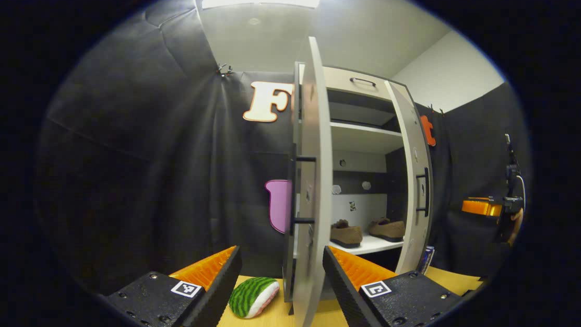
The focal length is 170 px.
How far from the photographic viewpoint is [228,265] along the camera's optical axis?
0.098 meters

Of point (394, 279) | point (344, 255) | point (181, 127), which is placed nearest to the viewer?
point (394, 279)

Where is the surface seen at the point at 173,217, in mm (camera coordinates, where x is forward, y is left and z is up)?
(424, 385, -196)

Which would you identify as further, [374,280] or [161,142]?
[161,142]

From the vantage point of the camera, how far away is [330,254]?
0.121m

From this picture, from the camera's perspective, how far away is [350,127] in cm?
53.5

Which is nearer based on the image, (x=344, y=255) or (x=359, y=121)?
(x=344, y=255)

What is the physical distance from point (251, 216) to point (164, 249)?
0.436 meters

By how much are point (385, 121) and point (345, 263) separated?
0.852m

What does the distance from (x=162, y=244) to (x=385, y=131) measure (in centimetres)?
87.4

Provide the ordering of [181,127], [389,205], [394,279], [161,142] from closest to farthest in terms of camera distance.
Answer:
[394,279] → [161,142] → [181,127] → [389,205]

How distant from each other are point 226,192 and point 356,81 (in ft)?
2.630

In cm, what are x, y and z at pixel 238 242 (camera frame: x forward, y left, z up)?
(68.2, 24.3, -42.4)

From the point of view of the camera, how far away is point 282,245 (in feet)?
2.324

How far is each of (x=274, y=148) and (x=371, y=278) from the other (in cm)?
75.0

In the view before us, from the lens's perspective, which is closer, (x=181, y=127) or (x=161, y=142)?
(x=161, y=142)

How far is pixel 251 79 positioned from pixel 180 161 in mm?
695

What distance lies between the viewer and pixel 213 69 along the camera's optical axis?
0.705 m

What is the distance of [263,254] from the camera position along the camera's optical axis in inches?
27.11

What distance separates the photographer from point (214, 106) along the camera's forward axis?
0.763 metres

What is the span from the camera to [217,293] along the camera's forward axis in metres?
0.062

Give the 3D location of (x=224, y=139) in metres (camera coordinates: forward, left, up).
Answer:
(0.770, 0.322, 0.137)

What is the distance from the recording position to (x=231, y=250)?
12.4 cm
